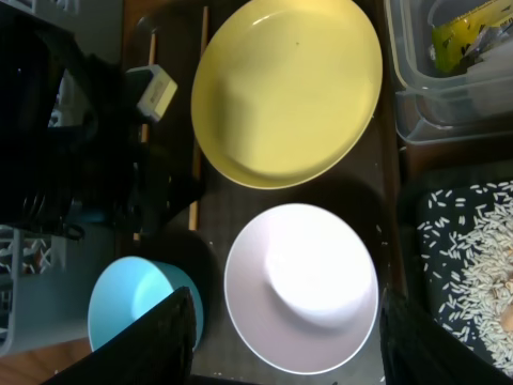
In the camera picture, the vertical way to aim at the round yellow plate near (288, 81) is up.
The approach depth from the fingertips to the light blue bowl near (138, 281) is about 21.2 cm.
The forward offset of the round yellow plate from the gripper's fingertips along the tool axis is 26.2 cm.
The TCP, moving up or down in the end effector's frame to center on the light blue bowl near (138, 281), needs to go 16.2 cm down.
